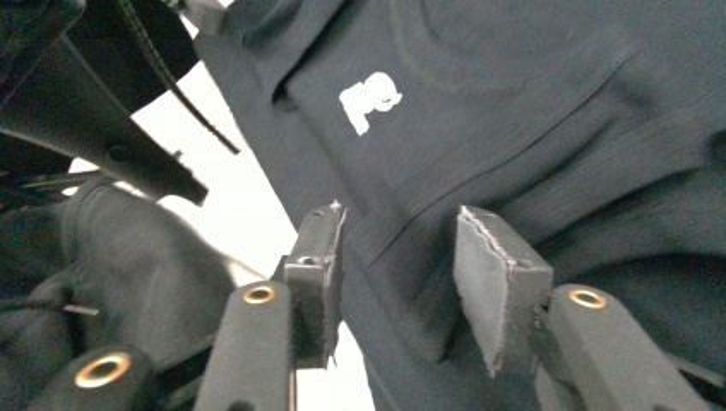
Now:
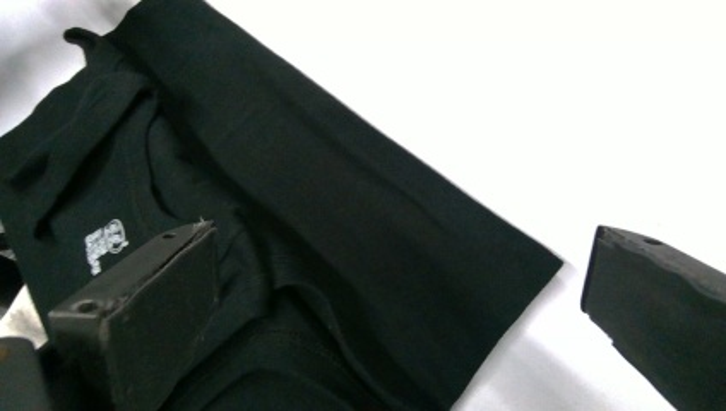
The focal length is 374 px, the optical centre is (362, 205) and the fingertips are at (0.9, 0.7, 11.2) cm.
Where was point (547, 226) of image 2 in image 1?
out of view
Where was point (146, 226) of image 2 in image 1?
[428, 76]
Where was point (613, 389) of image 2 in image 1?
out of view
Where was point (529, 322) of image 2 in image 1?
out of view
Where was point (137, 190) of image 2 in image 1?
[407, 38]
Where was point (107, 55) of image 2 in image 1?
out of view
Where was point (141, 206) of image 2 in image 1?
[416, 53]
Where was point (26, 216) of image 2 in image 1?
[258, 81]
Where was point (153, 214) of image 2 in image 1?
[436, 62]
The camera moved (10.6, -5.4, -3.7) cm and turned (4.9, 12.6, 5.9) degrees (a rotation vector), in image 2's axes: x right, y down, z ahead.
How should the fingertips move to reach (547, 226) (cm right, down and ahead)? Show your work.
Match in image 1: out of view, so can't triangulate
Depth ≈ 16.7 cm
Right of the camera = (x − centre x) × depth ÷ focal length = (547 − 362) × 16.7 ÷ 374 = 8.3 cm
Down from the camera = (y − centre y) × depth ÷ focal length = (226 − 205) × 16.7 ÷ 374 = 0.9 cm
From the fingertips = (right, down, depth) − fingertips = (8.3, 0.9, 16.7) − (0.9, 0.7, 11.2) = (7.4, 0.2, 5.5) cm
Between the fingers? no
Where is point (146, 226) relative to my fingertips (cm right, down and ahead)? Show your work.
Match in image 1: (428, 76)
Lens distortion: small
Without the rotation = (428, 76) rotated by (-4.9, -12.6, -5.9) degrees = (333, 110)
Shift in x = 333 − 146 = 187 px
Pixels from centre = 333 − 362 = -29 px
Depth = (focal length × move right − pixels from centre × move ahead) ÷ shift = (374 × 10.6 − (-29) × (-3.7)) ÷ 187 = (3964.4 − 107.3) ÷ 187 = 3857.1 ÷ 187 = 20.6 cm
Right of the camera = (x − centre x) × depth ÷ focal length = (146 − 362) × 20.6 ÷ 374 = -11.9 cm
Down from the camera = (y − centre y) × depth ÷ focal length = (226 − 205) × 20.6 ÷ 374 = 1.2 cm
From the fingertips = (right, down, depth) − fingertips = (-11.9, 1.2, 20.6) − (0.9, 0.7, 11.2) = (-12.8, 0.5, 9.4) cm
Between the fingers? no
